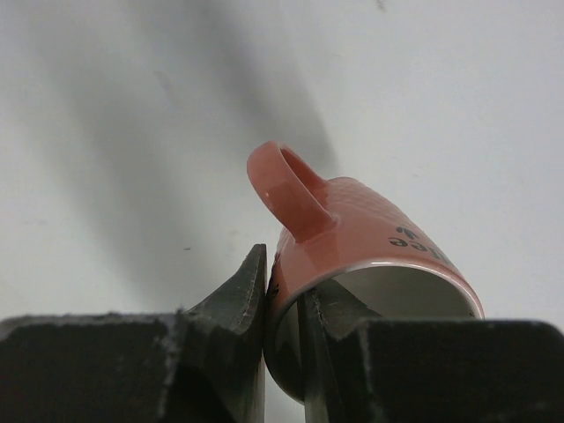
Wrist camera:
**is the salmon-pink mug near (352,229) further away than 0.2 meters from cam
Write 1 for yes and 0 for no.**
0

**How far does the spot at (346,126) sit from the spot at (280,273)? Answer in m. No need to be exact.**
0.15 meters.

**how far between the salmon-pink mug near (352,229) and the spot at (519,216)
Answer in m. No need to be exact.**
0.20 meters.

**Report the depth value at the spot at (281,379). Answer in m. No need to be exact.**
0.11 meters.

